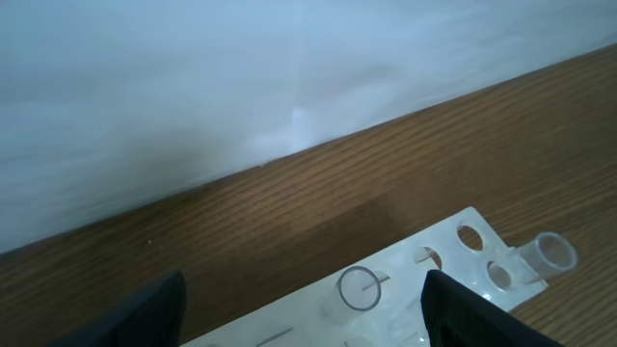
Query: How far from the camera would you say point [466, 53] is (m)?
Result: 0.325 m.
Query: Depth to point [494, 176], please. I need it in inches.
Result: 12.3 in.
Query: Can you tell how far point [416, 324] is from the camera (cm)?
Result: 15.4 cm.
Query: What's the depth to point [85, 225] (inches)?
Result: 10.5 in.
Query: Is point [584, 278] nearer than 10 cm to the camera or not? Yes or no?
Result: No.
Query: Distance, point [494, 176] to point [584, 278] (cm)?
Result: 10.8 cm.
